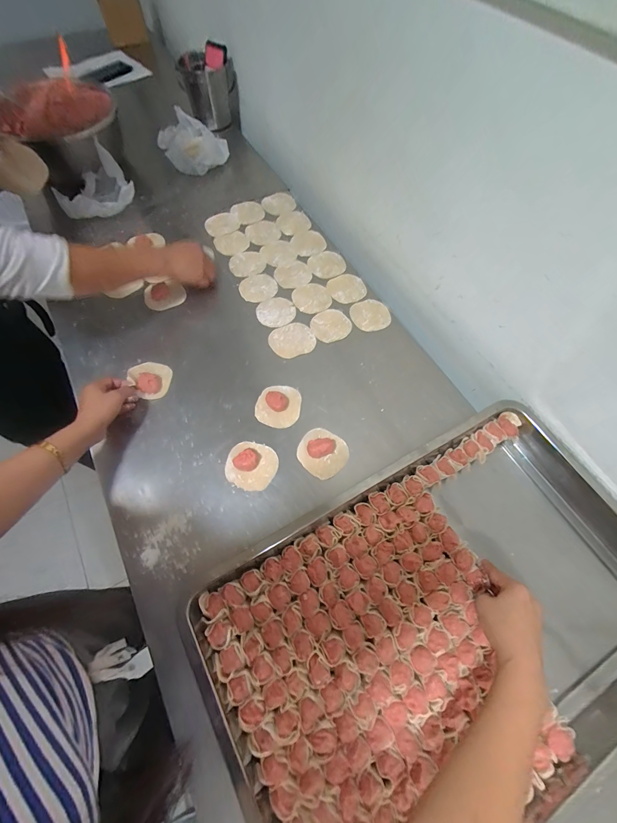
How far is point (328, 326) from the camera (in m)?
0.662
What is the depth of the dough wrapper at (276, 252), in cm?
74.7
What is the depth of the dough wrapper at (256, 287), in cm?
70.4
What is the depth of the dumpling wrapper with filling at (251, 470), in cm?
52.7
